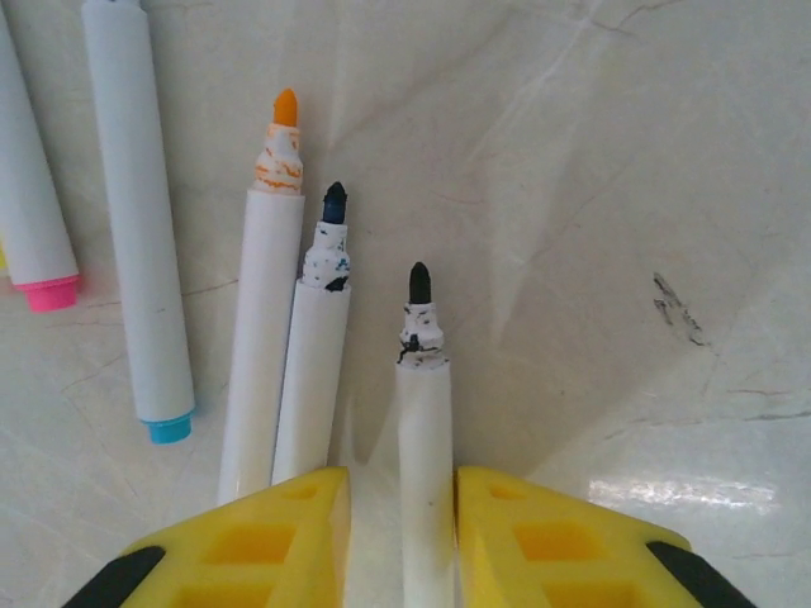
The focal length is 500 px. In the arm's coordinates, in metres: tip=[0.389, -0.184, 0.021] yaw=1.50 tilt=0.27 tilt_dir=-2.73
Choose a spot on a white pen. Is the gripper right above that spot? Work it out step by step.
White pen: at (423, 366)
Where the gripper would land: (402, 493)
Error right in the image: about 0.004 m
Error up in the image: about 0.027 m
Image right, in the arm's axes = (cos(yaw), sin(yaw)) = (cos(1.50), sin(1.50)) = (0.071, 0.997)
Image up, in the arm's axes = (-sin(yaw), cos(yaw)) = (-0.997, 0.071)
Move = error right * image right + error up * image up = 0.004 * (0.071, 0.997) + 0.027 * (-0.997, 0.071) = (-0.027, 0.006) m
Target = tip + move = (0.389, -0.184) + (-0.027, 0.006) = (0.362, -0.178) m
Distance to move = sqrt((-0.027)^2 + 0.006^2) = 0.028 m
Lined up (within 0.02 m)? 0.028 >= 0.02, so no
